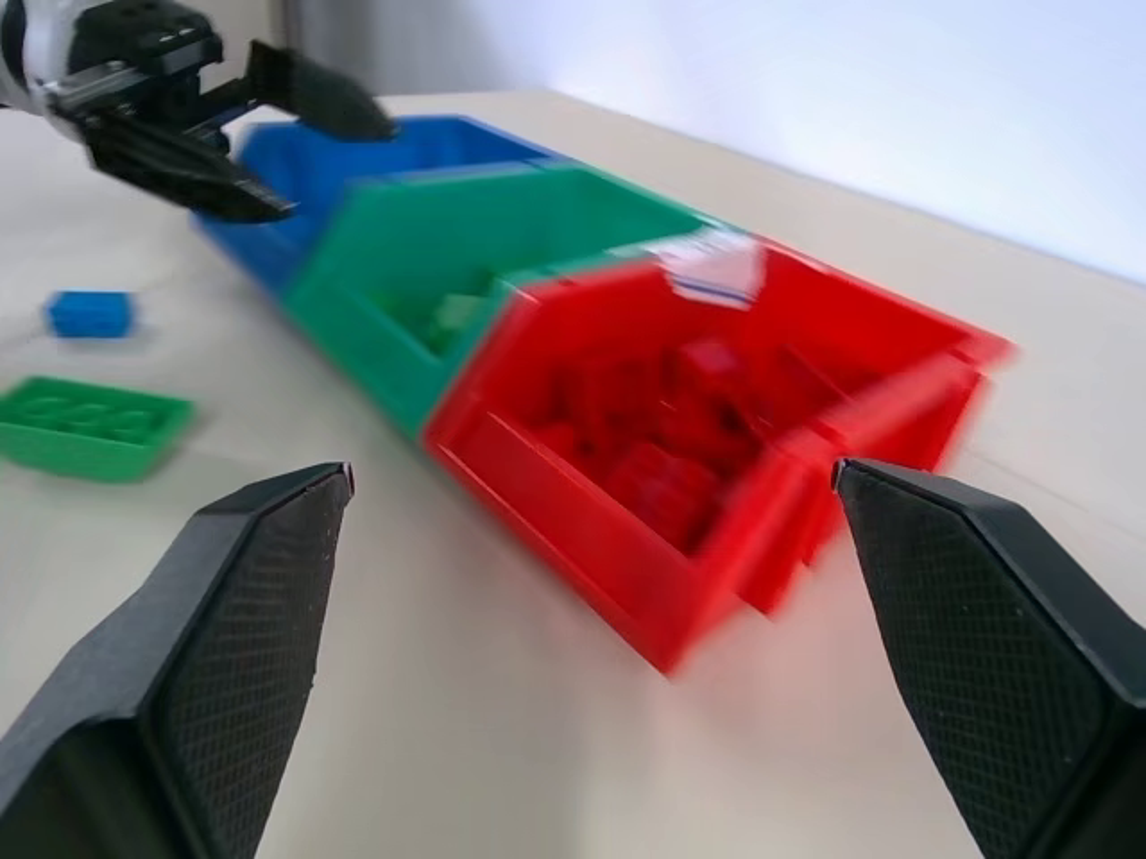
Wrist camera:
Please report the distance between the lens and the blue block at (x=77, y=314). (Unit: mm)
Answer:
319 millimeters
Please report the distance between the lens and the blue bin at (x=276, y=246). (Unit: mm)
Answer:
332 millimeters
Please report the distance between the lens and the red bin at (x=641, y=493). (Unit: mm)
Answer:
226 millimeters
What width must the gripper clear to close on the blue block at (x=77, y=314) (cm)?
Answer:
2.1 centimeters
